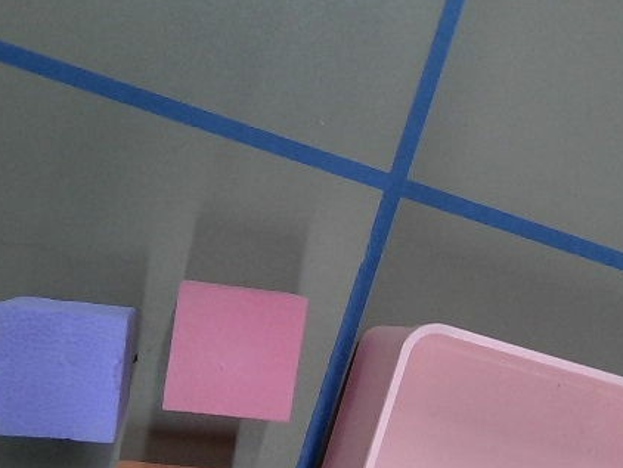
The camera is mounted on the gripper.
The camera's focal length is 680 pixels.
<question>If a scanner bar swept this photo starting at its right side, which would it pass over sooner, the purple cube near (61, 356) or the pink cube near (235, 335)?
A: the pink cube
B: the purple cube</question>
<answer>A</answer>
<question>Sweeping your eyes across from the right edge, would the purple cube near (61, 356) be seen after or before the midpoint?
A: before
B: after</question>
<answer>B</answer>
